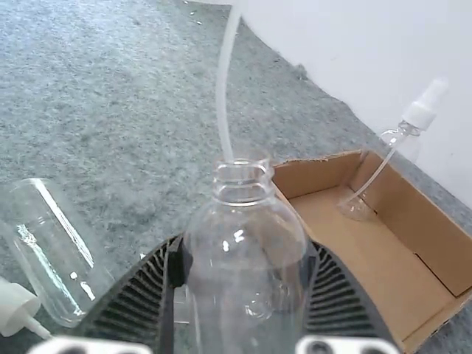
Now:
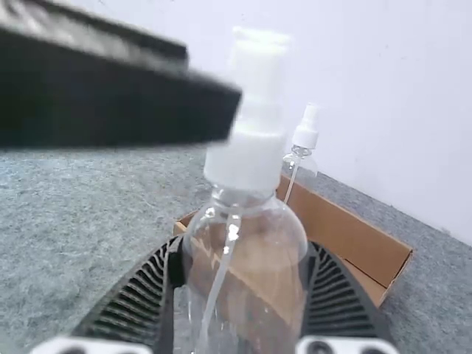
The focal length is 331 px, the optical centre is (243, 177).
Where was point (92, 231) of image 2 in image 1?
[172, 157]
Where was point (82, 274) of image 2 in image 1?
[159, 196]
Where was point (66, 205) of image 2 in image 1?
[152, 125]
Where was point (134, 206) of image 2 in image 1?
[213, 142]
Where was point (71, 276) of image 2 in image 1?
[150, 195]
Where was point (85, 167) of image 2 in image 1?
[172, 93]
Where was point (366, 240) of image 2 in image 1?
[449, 242]
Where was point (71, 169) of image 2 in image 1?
[159, 91]
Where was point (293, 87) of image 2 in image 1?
[404, 56]
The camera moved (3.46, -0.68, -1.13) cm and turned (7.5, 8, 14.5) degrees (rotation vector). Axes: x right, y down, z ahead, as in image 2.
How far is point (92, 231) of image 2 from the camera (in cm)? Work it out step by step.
In image 1: (172, 157)
Lens distortion: small
With the camera's turn undone = (172, 157) rotated by (-7.5, -8, -14.5) degrees = (125, 225)
Shift in x = 125 - 92 = 33 px
Pixels from centre = 125 - 243 = -118 px
Depth = (focal length · move right - pixels from centre · move ahead) / shift = (331 · 3.46 - (-118) · (-1.13)) / 33 = (1145.26 - 133.34) / 33 = 1011.92 / 33 = 30.7 cm
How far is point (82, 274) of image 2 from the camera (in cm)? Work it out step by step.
In image 1: (159, 196)
Lens distortion: small
With the camera's turn undone = (159, 196) rotated by (-7.5, -8, -14.5) degrees = (120, 270)
Shift in x = 120 - 82 = 38 px
Pixels from centre = 120 - 243 = -123 px
Depth = (focal length · move right - pixels from centre · move ahead) / shift = (331 · 3.46 - (-123) · (-1.13)) / 38 = (1145.26 - 138.99) / 38 = 1006.27 / 38 = 26.5 cm
